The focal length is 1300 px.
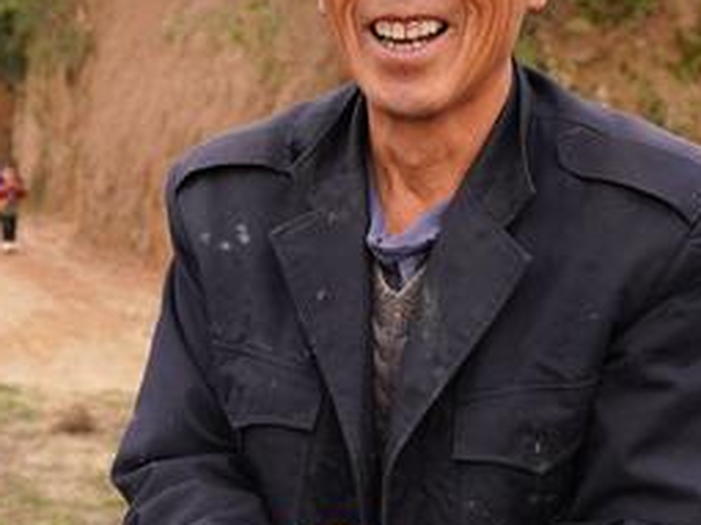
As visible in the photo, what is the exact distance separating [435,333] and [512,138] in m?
0.29

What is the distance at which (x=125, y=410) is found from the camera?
26.5 ft

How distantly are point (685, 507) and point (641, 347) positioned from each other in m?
0.19

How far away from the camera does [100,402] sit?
326 inches

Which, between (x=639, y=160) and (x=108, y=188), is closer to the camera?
(x=639, y=160)

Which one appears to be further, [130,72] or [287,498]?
[130,72]

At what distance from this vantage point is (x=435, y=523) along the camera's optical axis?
1639 mm

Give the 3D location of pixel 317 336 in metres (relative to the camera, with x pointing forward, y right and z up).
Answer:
(1.68, -0.04, -0.10)

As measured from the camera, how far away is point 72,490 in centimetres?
639

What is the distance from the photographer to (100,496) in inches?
248

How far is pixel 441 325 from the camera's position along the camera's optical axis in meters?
1.62

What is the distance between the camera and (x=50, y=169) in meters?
16.5

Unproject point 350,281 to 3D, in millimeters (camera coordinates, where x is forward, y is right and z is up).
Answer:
(1702, 0, -26)

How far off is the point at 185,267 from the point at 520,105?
53cm

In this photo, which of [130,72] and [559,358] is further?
[130,72]

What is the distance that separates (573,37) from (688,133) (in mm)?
1245

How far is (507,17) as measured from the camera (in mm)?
1708

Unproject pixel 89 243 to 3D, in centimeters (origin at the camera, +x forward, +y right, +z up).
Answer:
(1460, -294, 21)

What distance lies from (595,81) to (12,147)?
410 inches

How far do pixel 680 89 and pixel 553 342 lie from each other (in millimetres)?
9526

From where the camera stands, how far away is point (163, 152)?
1379 centimetres
